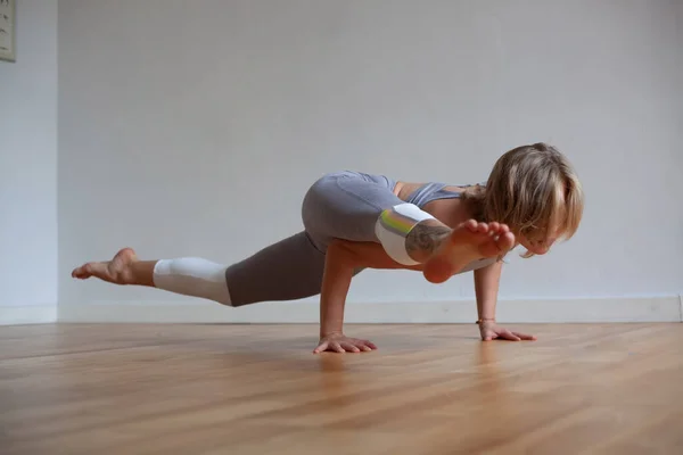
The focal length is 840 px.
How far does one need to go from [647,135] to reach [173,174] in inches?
83.4

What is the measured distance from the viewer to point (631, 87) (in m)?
3.17

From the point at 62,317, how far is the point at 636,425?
3.73 m

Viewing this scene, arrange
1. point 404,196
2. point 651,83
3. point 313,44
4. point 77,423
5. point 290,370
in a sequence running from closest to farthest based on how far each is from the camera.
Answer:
point 77,423 < point 290,370 < point 404,196 < point 651,83 < point 313,44

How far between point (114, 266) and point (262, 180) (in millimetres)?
1400

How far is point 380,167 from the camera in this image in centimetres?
354

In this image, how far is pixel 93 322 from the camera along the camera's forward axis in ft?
13.2

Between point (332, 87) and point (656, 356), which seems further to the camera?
point (332, 87)

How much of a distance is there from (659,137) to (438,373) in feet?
6.78

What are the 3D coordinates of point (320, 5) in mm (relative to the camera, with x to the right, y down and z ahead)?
(-93, -979, 3699)

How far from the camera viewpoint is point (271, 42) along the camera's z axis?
3.81 meters

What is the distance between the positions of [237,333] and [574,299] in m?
1.28

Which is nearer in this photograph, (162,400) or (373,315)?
(162,400)

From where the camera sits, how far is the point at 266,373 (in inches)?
58.9

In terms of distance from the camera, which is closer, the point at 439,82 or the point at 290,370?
the point at 290,370

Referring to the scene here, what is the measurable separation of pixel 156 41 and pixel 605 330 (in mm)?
2567

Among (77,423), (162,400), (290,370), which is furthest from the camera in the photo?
(290,370)

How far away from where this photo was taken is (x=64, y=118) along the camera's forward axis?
4.26m

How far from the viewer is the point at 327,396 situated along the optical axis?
1150 mm

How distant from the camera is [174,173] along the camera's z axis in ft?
13.1

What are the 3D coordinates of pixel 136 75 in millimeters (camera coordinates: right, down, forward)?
(-1006, -744, 4117)

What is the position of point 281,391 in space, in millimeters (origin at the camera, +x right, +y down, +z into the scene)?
(-86, 238, 1216)

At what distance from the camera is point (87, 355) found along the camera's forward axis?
1.99 m
